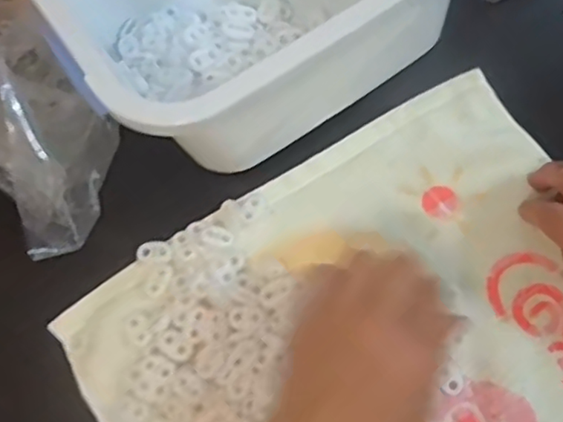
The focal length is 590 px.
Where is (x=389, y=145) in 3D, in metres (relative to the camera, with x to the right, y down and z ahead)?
(0.077, -0.047, 0.412)

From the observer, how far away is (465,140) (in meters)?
0.407

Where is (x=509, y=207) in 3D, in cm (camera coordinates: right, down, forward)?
(15.6, -0.3, 38.6)

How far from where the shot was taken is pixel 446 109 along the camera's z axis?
418 millimetres

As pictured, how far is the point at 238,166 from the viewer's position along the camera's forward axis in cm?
42.3

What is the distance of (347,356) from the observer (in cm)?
29.2

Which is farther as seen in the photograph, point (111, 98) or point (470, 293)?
point (470, 293)

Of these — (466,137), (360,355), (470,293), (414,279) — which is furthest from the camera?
(466,137)

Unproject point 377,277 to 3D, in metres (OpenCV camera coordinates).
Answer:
(0.053, 0.036, 0.317)

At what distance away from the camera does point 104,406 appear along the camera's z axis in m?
0.381

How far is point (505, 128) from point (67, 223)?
0.949ft

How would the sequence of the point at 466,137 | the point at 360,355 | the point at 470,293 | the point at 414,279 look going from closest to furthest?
1. the point at 360,355
2. the point at 414,279
3. the point at 470,293
4. the point at 466,137

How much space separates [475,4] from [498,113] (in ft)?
0.292

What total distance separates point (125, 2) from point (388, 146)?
0.721ft

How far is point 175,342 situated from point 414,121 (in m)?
0.218

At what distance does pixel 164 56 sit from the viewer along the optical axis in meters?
0.424

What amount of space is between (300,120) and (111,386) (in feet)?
0.693

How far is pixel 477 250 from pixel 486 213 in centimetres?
2.7

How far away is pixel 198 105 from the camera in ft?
1.023

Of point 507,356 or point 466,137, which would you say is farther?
point 466,137

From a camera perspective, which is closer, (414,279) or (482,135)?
(414,279)

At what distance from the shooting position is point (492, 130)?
40.7 cm

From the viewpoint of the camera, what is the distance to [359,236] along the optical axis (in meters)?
0.397
